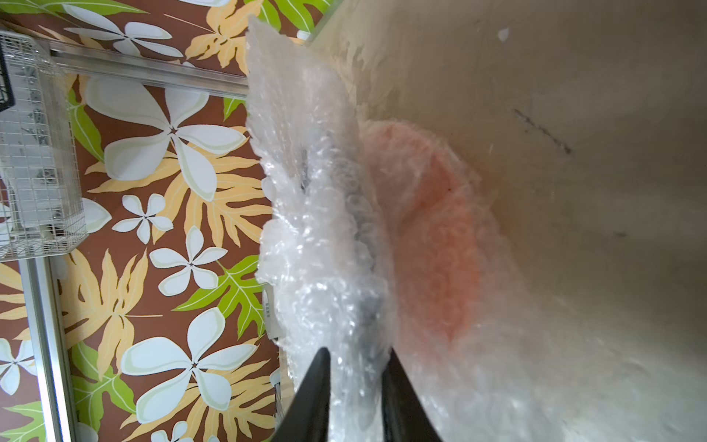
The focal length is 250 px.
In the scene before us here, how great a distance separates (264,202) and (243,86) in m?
0.25

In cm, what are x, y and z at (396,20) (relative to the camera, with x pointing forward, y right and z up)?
(17.6, 3.2, 13.3)

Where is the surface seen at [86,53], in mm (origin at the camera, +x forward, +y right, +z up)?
(425, -455, 266)

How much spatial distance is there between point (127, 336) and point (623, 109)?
764 mm

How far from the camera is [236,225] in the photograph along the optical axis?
0.60m

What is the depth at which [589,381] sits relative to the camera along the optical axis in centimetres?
9.3

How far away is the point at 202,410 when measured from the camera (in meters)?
0.62

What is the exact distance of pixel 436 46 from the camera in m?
0.15

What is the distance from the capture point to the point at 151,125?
0.50 meters

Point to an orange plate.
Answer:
(432,237)

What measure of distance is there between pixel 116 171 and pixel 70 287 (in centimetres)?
22.4

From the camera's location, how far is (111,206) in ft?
1.60

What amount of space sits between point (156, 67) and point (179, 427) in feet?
2.45

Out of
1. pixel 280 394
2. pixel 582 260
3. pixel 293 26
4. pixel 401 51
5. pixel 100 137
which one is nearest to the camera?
pixel 582 260

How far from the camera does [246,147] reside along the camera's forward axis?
23.38 inches

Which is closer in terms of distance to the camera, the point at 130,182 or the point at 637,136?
the point at 637,136

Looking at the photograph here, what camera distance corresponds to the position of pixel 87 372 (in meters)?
0.50

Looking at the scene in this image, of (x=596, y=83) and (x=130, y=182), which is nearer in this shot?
(x=596, y=83)
